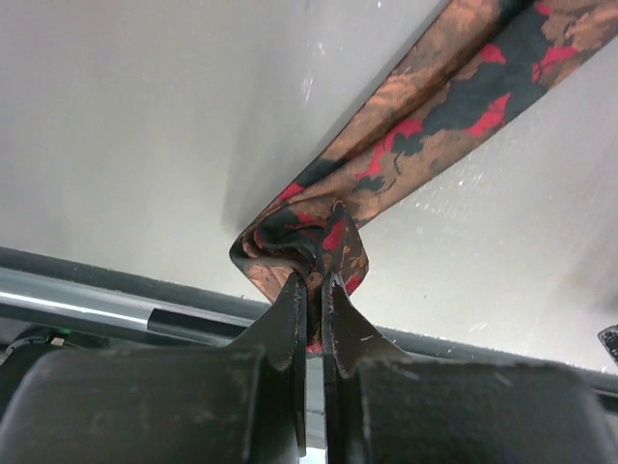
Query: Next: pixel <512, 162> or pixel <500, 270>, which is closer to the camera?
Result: Pixel <512, 162>.
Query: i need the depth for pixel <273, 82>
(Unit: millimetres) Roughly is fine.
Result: 161 mm.
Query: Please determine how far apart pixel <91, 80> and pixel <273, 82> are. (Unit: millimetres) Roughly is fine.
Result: 80 mm.
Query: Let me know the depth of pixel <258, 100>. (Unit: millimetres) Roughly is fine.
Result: 165 mm.
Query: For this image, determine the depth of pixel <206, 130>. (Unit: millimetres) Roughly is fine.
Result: 174 mm.
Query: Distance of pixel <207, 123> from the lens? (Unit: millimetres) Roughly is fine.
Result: 172 mm.
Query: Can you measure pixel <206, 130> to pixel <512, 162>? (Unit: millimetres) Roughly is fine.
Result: 146 mm.
